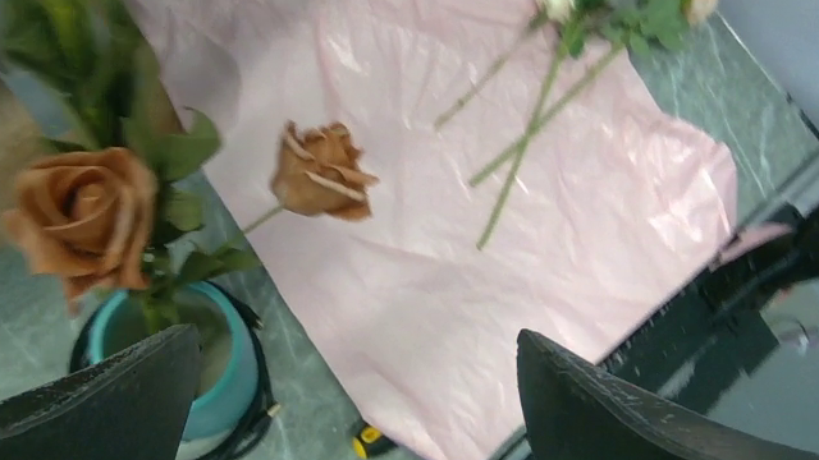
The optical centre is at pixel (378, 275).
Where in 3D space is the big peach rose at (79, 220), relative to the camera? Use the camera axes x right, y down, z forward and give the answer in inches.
-3.5, -0.6, 6.5
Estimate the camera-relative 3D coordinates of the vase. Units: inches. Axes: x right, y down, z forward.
-3.0, 1.9, 10.8
